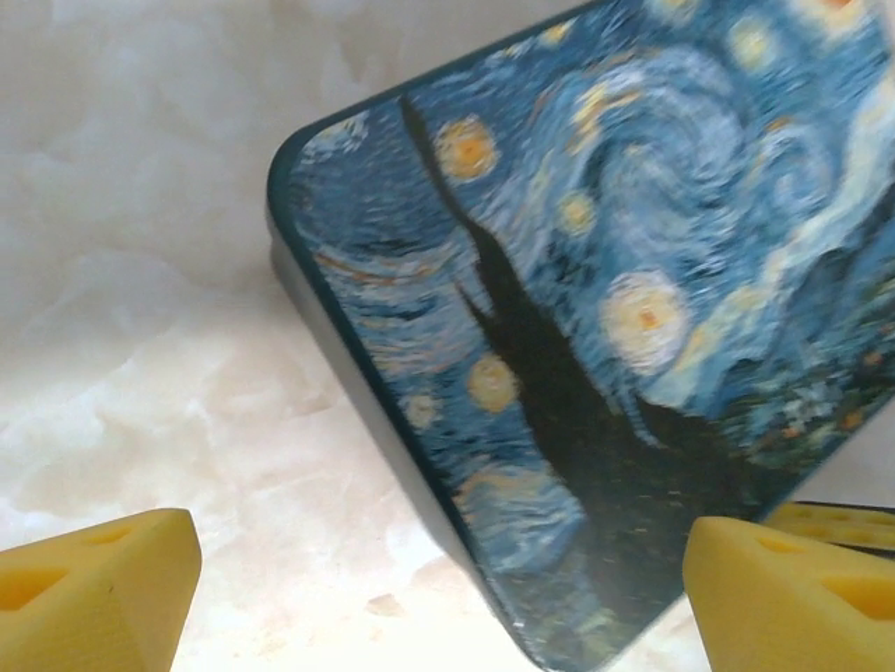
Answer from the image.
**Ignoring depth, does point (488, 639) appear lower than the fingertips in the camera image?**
yes

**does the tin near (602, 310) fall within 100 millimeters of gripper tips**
yes

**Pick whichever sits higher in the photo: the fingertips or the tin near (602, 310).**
the tin near (602, 310)

